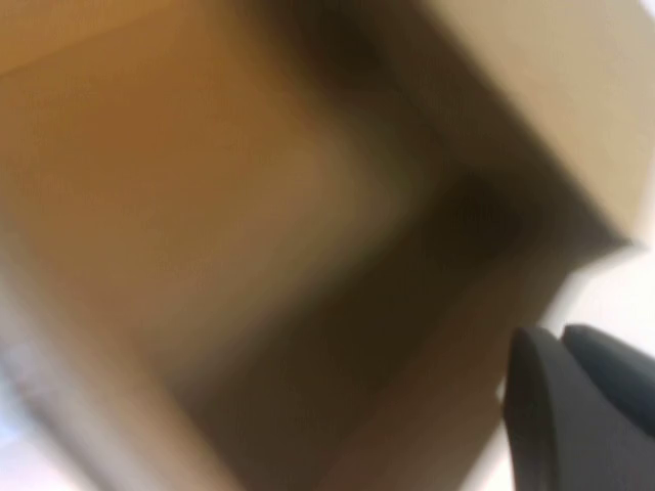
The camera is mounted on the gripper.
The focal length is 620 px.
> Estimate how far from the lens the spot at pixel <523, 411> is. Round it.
approx. 0.11 metres
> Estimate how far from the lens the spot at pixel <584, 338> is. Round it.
approx. 0.10 metres
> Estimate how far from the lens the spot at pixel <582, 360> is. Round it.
approx. 0.09 metres
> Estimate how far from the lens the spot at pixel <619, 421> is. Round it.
approx. 0.05 metres
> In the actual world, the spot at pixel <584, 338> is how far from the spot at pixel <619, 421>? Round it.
approx. 0.06 metres
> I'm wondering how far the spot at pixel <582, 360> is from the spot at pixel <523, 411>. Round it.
approx. 0.02 metres
